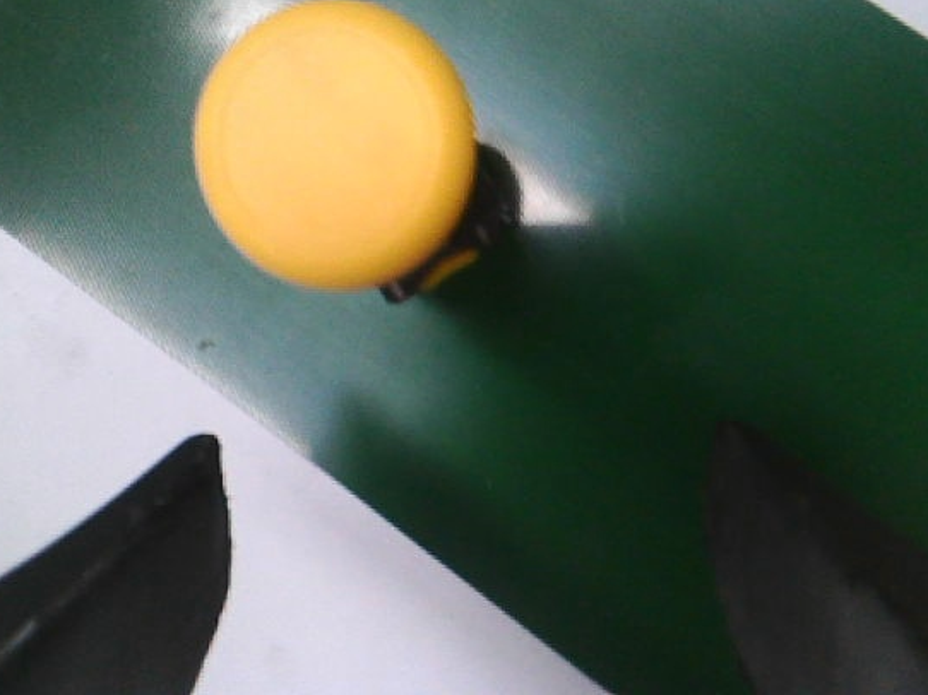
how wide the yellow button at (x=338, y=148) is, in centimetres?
3.1 centimetres.
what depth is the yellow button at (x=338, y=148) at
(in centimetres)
9.2 centimetres.
